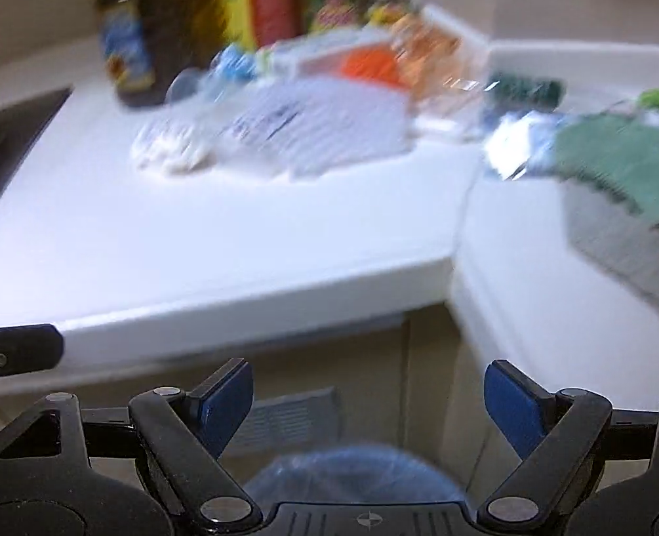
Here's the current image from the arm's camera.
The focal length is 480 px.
- How far does the spot at pixel column 314, row 246 lie from the point of view of this shot in centimetres?
- About 29.7 centimetres
- Camera-to-spot at pixel column 496, row 0 range in centimetres?
- About 38.6 centimetres
- From the camera's point of view, is the spot at pixel column 441, row 380 or the spot at pixel column 418, row 321 farther away?
- The spot at pixel column 441, row 380
- Give me the range from the camera to the spot at pixel column 88, row 334. (Unit: centimetres)
- About 26.8 centimetres
